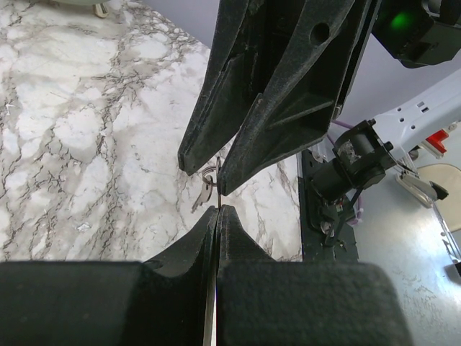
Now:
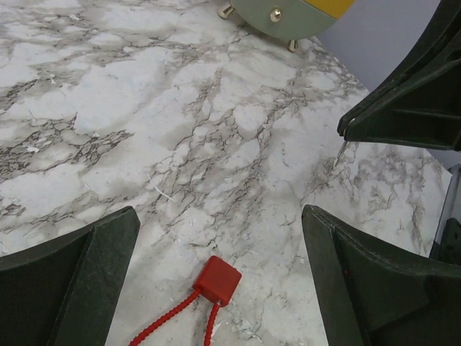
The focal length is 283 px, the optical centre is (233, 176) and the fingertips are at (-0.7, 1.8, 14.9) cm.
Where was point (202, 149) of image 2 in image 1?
[29, 205]
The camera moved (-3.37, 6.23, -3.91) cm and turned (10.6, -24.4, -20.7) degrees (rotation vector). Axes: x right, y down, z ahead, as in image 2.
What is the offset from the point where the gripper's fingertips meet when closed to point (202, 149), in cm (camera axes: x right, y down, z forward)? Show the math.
Match in image 1: (29, 205)
Lens distortion: small
Corrected for the turn = (29, 205) rotated by (-10.6, 24.4, 20.7) degrees = (167, 206)
Parallax in y = 206 - 149 = 57 px
Pixels from centre = 206 - 176 = 30 px
Depth = (focal length * move down - pixels from centre * move ahead) / parallax = (283 * 6.23 - 30 * (-3.91)) / 57 = (1763.09 - (-117.3)) / 57 = 1880.39 / 57 = 33.0 cm
Right of the camera = (x - centre x) * depth / focal length = (202 - 233) * 33.0 / 283 = -3.6 cm
Down from the camera = (y - centre y) * depth / focal length = (149 - 176) * 33.0 / 283 = -3.1 cm
Offset = (right, down, depth) - fingertips = (-3.6, -3.1, 33.0) - (-0.7, 1.8, 14.9) = (-2.9, -4.9, 18.1) cm
Would the fingertips close on that exact spot? no
